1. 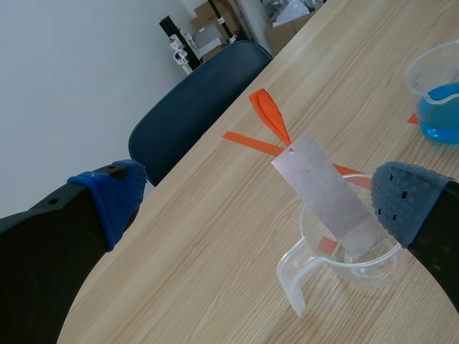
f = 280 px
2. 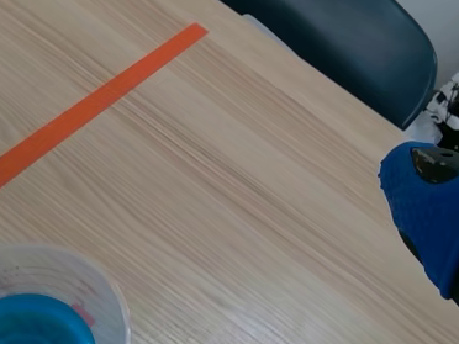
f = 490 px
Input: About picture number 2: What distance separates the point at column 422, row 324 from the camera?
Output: It's 0.413 m away.
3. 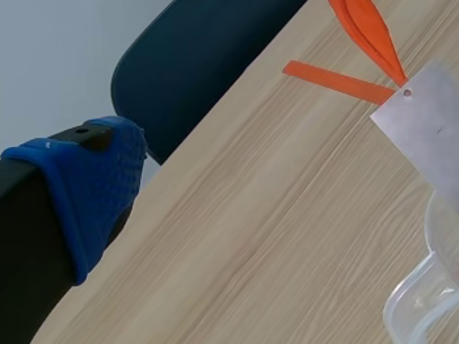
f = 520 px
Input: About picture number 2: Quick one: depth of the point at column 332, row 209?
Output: Roughly 0.447 m from the viewpoint.
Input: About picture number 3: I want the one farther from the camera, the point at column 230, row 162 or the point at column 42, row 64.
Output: I'd go with the point at column 42, row 64.
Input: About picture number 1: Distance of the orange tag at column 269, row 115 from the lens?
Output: That's 0.258 m.
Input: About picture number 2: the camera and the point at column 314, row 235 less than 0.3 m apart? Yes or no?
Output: No
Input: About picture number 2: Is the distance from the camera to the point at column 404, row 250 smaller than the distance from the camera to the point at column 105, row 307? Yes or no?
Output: No
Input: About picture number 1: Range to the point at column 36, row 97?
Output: Around 1.031 m.
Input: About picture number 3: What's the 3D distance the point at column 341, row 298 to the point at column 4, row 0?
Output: It's about 1.140 m.
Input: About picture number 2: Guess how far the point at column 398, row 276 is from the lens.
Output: Its depth is about 0.432 m.
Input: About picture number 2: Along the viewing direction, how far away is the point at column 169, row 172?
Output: The depth is 0.404 m.
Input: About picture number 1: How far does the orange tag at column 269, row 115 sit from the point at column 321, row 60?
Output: 0.414 m
